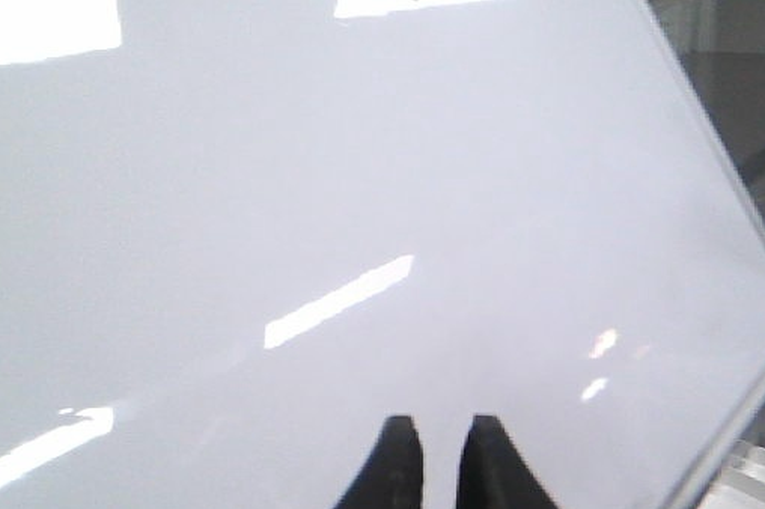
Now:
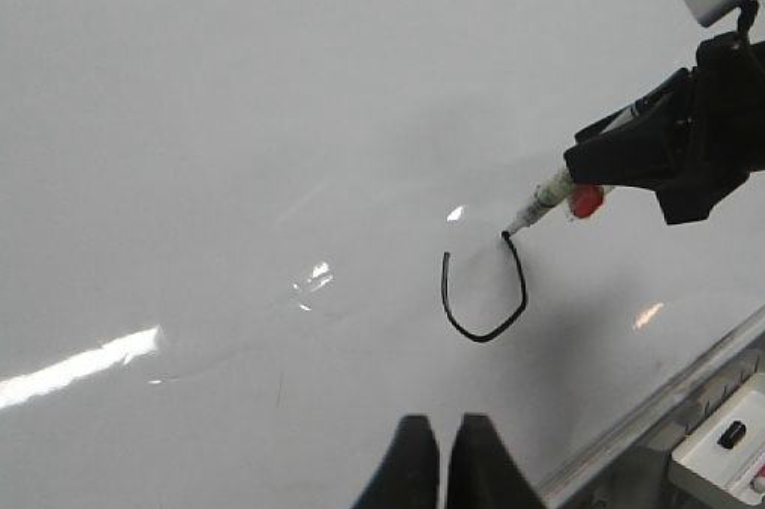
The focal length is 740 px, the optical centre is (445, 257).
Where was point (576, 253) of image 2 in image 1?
[540, 408]
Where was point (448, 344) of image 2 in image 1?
out of view
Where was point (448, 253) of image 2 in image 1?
hidden
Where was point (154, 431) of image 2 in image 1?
out of view
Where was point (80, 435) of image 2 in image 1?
out of view
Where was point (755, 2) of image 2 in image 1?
moved
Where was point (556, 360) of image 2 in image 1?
out of view
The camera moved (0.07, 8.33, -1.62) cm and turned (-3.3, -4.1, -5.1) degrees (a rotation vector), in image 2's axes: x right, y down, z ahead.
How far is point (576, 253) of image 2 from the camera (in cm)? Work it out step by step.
In image 1: (540, 408)
Lens distortion: small
Corrected for the turn = (540, 408) rotated by (3.3, 4.1, 5.1) degrees = (581, 376)
Disparity in y = 376 − 253 = 123 px
Pixels from centre = 376 − 257 = 119 px
Depth = (focal length × move down − pixels from centre × move ahead) ÷ disparity = (740 × 8.33 − 119 × (-1.62)) ÷ 123 = (6164.2 − (-192.78)) ÷ 123 = 6356.98 ÷ 123 = 51.7 cm
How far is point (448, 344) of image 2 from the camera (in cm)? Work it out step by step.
In image 1: out of view, so can't triangulate
Depth ≈ 43.6 cm
